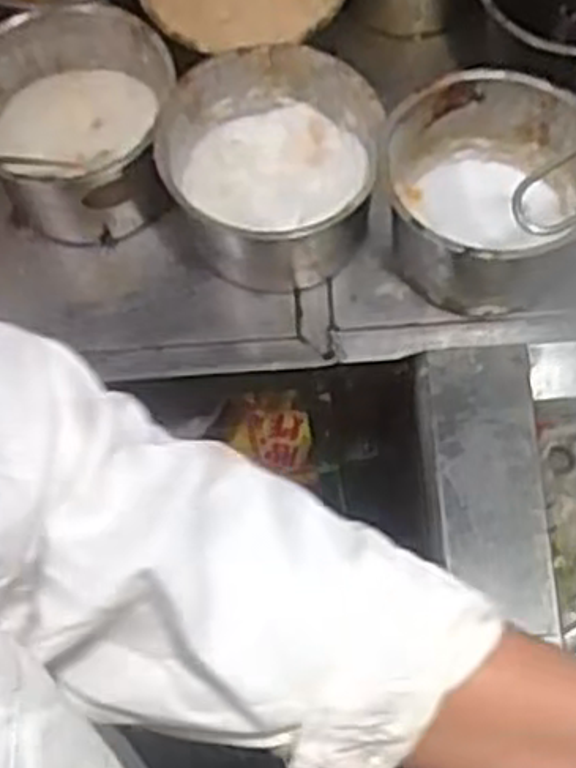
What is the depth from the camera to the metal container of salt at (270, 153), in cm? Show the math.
Edges: (270, 45), (269, 293)
Physical span parallel to the image plane ≈ 17.8 cm
Span in the image = √((270 - 269)² + (293 - 45)²) = 248 px
Focal length ≈ 1060 px
Depth = focal length · physical span / span in the image = 1060 · 17.8 / 248 = 76.1 cm
